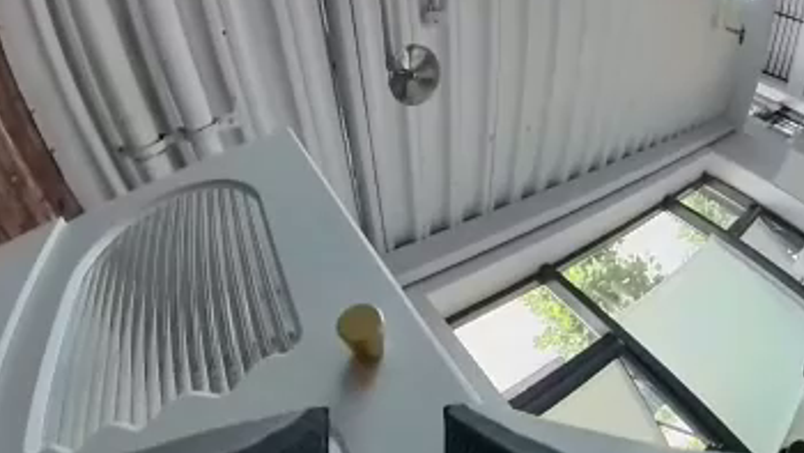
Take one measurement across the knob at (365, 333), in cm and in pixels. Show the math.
Physical span ≈ 2.4 cm
Endpoints: (349, 309), (381, 357)
Apparent span = √((381 - 349)² + (357 - 309)²) = 58 px
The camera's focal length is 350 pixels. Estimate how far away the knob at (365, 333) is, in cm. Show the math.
Distance from the camera = focal length × physical span / apparent span = 350 × 2.4 / 58 = 14.5 cm
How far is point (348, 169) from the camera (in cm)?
165.3
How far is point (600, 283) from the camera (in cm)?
226.3
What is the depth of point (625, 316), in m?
2.02
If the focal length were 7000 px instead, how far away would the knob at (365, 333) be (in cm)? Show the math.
Distance from the camera = focal length × physical span / apparent span = 7000 × 2.4 / 58 = 289.7 cm
